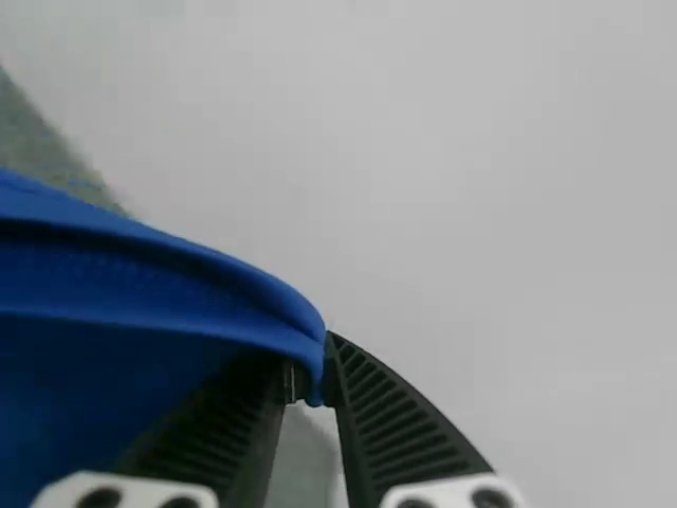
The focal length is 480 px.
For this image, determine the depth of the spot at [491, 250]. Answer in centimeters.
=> 50.9
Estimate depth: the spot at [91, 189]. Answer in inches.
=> 19.1
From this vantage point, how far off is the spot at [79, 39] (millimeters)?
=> 422
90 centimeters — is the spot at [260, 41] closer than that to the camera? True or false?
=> True
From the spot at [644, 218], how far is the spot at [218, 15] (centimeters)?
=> 45.0
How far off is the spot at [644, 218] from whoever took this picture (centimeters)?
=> 48.5
